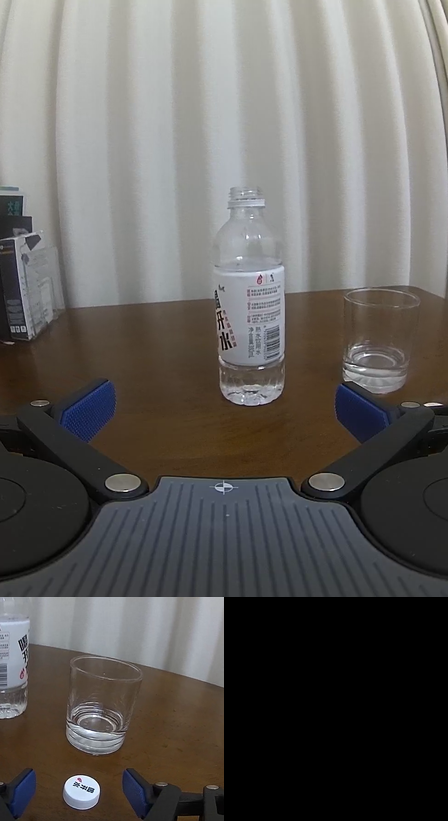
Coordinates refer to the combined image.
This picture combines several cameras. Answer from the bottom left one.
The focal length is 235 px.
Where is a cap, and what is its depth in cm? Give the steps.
Location: (82, 792)
Edges: (62, 792), (100, 792)
Span in pixels = 100 - 62 = 38 px
Actual span: about 3.0 cm
Depth = focal length * actual span / span in pixels = 235 * 3.0 / 38 = 18.6 cm
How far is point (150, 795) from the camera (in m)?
0.090
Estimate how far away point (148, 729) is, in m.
0.290
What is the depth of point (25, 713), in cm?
29.4
